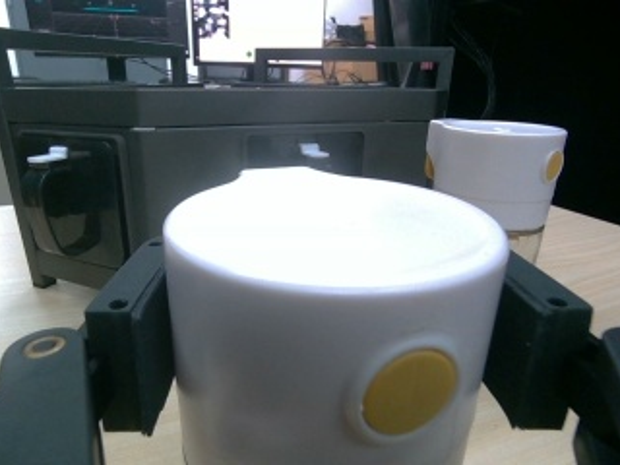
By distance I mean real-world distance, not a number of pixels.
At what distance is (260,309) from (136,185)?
0.518ft

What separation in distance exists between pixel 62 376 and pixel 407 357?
0.161 feet

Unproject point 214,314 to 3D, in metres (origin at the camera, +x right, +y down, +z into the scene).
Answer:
(-0.014, 0.012, 0.061)

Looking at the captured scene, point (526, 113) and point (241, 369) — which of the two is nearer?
point (241, 369)

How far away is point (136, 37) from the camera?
1.702 m

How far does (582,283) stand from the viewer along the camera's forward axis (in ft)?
1.095

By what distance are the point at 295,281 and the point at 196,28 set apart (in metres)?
1.974

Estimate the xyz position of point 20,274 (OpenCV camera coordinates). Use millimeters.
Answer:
(-199, 29, 272)

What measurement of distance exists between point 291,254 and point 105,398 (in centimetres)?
4.1

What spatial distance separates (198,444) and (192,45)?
6.436 feet

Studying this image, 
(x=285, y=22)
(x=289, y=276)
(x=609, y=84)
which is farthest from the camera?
(x=285, y=22)

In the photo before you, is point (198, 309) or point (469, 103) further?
point (469, 103)

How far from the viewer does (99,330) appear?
6.7cm

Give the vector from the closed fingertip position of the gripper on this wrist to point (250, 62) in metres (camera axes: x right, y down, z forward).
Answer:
(-0.270, -0.770, 1.764)

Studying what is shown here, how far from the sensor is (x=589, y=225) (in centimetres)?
47.6

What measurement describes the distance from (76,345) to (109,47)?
11.78 inches

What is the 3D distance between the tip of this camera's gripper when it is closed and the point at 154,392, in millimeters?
53

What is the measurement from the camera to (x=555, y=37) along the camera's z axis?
4.351 ft

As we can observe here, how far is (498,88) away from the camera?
1502 mm

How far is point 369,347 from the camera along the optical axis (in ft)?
0.189

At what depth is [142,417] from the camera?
7.1 centimetres

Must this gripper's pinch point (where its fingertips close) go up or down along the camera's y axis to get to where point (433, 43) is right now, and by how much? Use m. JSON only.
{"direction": "up", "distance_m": 0.676}

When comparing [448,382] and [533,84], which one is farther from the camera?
[533,84]

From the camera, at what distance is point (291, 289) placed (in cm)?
5.5

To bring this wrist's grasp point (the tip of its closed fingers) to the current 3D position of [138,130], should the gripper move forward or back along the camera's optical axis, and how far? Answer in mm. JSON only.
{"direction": "forward", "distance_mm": 70}

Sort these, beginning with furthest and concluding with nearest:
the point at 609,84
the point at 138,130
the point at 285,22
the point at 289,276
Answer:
the point at 285,22, the point at 609,84, the point at 138,130, the point at 289,276

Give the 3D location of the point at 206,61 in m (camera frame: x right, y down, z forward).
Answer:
(-0.456, -0.751, 1.810)
